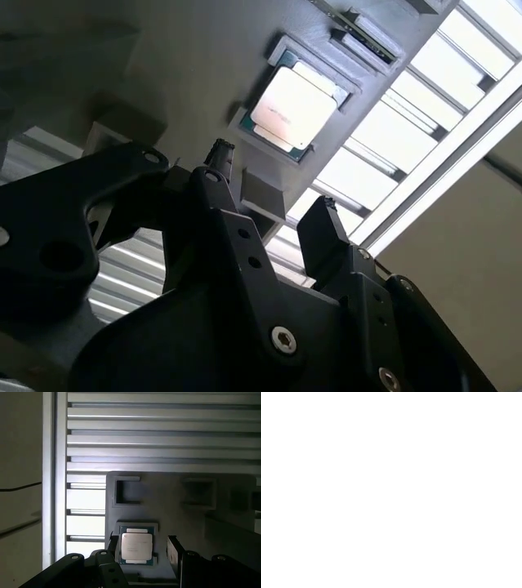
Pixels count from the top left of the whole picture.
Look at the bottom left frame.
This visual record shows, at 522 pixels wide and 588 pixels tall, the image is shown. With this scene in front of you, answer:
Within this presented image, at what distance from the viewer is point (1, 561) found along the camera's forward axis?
1.09 m

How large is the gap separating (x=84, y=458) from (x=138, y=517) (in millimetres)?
118

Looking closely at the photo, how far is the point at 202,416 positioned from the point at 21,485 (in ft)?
3.83

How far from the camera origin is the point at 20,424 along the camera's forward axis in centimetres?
104.7

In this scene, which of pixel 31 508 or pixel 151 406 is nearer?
pixel 151 406

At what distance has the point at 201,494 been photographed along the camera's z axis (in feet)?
0.75

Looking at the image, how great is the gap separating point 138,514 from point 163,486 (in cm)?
5.3

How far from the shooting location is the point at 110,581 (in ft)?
0.26

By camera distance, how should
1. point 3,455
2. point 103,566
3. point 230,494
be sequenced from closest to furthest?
point 103,566 < point 230,494 < point 3,455

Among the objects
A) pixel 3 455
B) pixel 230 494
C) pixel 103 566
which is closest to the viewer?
pixel 103 566

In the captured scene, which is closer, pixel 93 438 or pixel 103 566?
pixel 103 566

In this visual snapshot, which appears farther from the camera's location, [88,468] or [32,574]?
[32,574]

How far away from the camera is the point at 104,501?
0.787 feet

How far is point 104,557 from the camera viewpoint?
4.18 inches

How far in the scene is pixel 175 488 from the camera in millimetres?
231

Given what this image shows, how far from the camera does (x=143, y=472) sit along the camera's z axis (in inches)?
9.19

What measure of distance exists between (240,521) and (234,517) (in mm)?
11

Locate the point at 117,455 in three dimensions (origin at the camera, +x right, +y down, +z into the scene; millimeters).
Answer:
(-19, -54, 237)

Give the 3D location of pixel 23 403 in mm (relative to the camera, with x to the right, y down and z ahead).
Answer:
(-705, -576, 1047)

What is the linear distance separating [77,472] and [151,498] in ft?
0.38

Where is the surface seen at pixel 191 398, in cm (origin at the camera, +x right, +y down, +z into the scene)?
(8.9, -13.6, 23.2)

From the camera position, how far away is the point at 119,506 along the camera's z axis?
19.5cm

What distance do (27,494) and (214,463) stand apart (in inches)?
45.47
